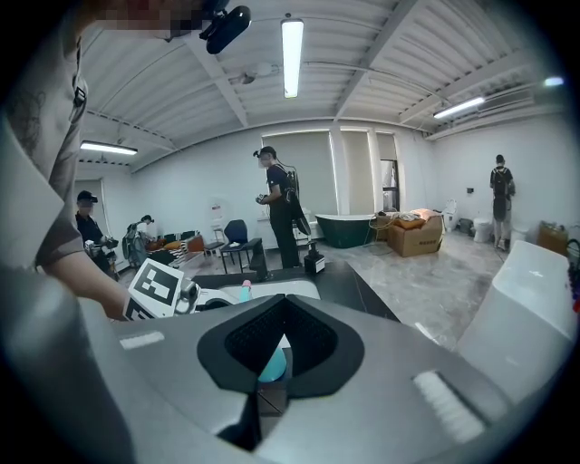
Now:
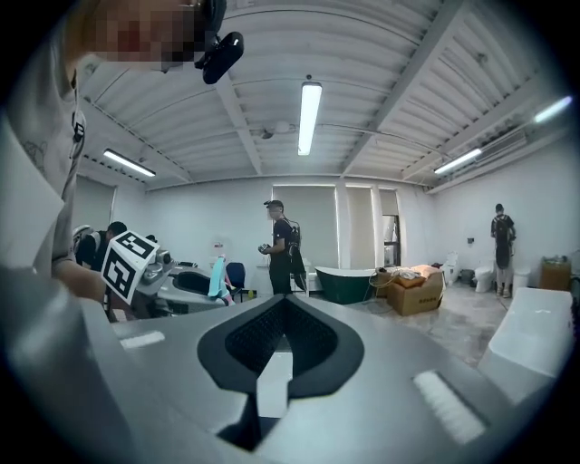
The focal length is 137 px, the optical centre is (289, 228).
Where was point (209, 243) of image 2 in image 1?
[206, 206]
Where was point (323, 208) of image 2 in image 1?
[318, 155]
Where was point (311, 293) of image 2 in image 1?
[313, 240]
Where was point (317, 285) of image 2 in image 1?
[318, 232]
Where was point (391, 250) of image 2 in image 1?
[390, 196]
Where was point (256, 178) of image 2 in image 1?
[242, 131]
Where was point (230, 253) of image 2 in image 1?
[229, 212]
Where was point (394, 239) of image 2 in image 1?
[393, 185]
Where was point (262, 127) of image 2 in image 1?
[241, 72]
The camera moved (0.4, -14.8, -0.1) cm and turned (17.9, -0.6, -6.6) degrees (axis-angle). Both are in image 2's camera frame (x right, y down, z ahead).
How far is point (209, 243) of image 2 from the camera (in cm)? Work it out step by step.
Same point in image 1: (206, 206)
Lens distortion: too large to triangulate
Depth by eye ≈ 295.1 cm
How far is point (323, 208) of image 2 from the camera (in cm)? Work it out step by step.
Same point in image 1: (318, 155)
Lens distortion: too large to triangulate
Depth by eye ≈ 317.4 cm
